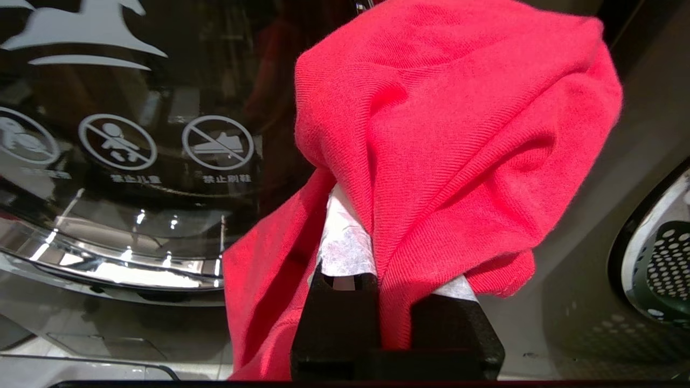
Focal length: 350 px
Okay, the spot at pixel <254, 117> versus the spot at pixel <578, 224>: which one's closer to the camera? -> The spot at pixel <254, 117>.
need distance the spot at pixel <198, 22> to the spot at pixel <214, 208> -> 186 millimetres.
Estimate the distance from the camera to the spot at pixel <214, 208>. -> 360 millimetres.
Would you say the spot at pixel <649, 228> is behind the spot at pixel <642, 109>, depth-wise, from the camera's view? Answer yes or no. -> Yes.
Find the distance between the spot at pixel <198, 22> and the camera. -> 233 millimetres.
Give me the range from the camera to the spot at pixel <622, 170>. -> 307 millimetres.
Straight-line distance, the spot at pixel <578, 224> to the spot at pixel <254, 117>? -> 346 millimetres.
